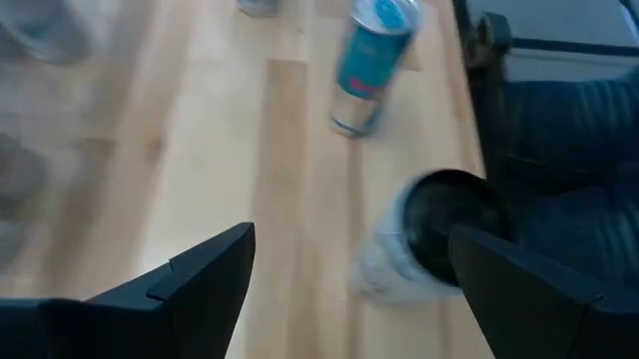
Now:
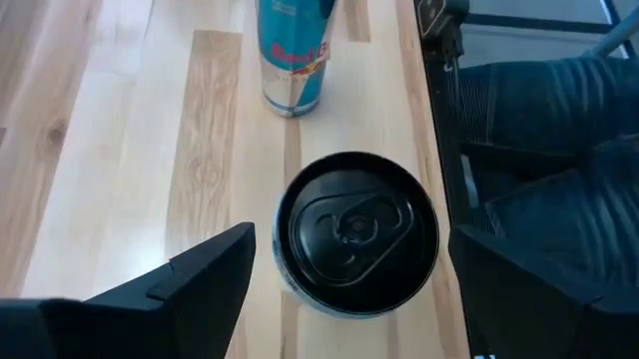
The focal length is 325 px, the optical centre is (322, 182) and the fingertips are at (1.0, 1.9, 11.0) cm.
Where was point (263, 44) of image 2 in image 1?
[341, 77]
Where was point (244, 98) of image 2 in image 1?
[311, 118]
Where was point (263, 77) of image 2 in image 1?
[333, 102]
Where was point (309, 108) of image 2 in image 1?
[370, 128]
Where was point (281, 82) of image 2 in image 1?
[349, 107]
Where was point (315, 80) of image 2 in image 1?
[378, 105]
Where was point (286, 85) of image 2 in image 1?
[353, 109]
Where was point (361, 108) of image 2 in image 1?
[413, 129]
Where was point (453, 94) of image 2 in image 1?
[497, 117]
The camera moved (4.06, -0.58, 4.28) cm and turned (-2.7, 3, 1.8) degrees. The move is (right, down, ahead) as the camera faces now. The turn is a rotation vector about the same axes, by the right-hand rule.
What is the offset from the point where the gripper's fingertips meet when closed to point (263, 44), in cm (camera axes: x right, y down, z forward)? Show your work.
In image 1: (341, 77)
Lens distortion: small
Without the rotation = (341, 77) rotated by (2.7, -3, -1.8) degrees = (321, 60)
Shift in x = 321 - 263 = 58 px
Pixels from centre = 321 - 322 = -1 px
Depth = (focal length · move right - pixels from centre · move ahead) / shift = (325 · 4.06 - (-1) · 4.28) / 58 = (1319.5 - (-4.28)) / 58 = 1323.78 / 58 = 22.8 cm
Right of the camera = (x - centre x) · depth / focal length = (263 - 322) · 22.8 / 325 = -4.1 cm
Down from the camera = (y - centre y) · depth / focal length = (44 - 182) · 22.8 / 325 = -9.7 cm
Offset = (right, down, depth) - fingertips = (-4.1, -9.7, 22.8) - (1.0, 1.9, 11.0) = (-5.1, -11.6, 11.8) cm
Between the fingers? no
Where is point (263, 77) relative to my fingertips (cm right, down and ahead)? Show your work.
In image 1: (333, 102)
Lens distortion: small
Without the rotation = (333, 102) rotated by (2.7, -3, -1.8) degrees = (313, 86)
Shift in x = 313 - 263 = 50 px
Pixels from centre = 313 - 322 = -9 px
Depth = (focal length · move right - pixels from centre · move ahead) / shift = (325 · 4.06 - (-9) · 4.28) / 50 = (1319.5 - (-38.52)) / 50 = 1358.02 / 50 = 27.2 cm
Right of the camera = (x - centre x) · depth / focal length = (263 - 322) · 27.2 / 325 = -4.9 cm
Down from the camera = (y - centre y) · depth / focal length = (77 - 182) · 27.2 / 325 = -8.8 cm
Offset = (right, down, depth) - fingertips = (-4.9, -8.8, 27.2) - (1.0, 1.9, 11.0) = (-5.9, -10.7, 16.2) cm
Between the fingers? no
